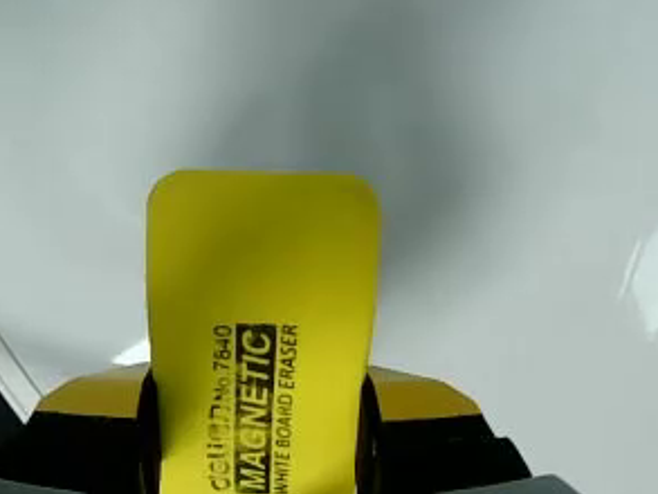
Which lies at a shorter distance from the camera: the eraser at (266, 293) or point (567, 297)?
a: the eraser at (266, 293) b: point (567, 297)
a

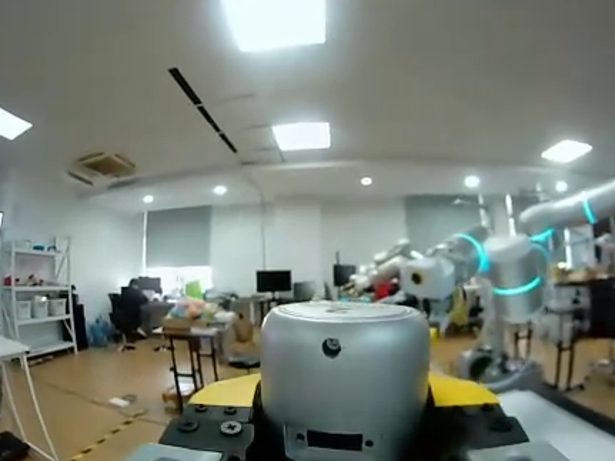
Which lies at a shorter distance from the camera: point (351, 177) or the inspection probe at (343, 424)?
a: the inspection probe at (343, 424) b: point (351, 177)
a

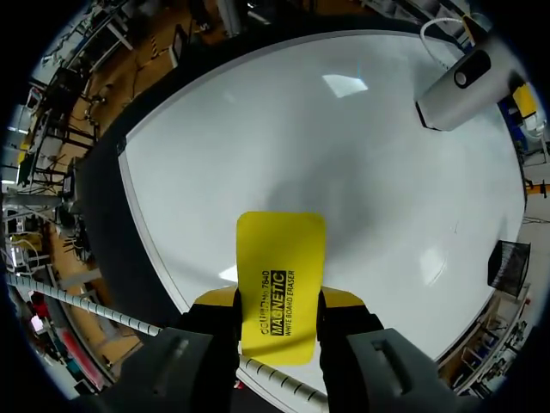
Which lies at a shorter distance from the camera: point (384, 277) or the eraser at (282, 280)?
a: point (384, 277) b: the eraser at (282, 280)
b

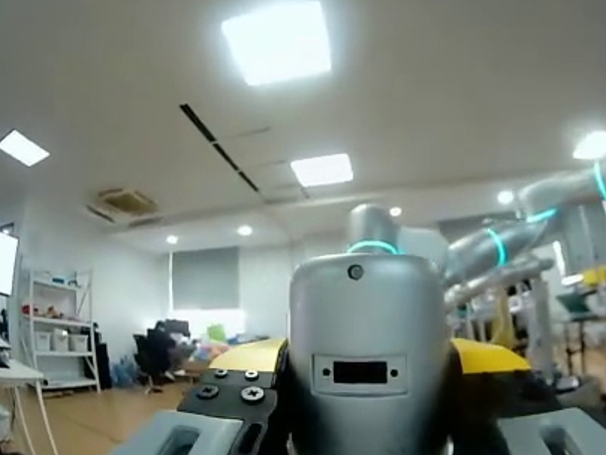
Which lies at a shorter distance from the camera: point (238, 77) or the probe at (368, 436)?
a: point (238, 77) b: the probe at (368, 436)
b

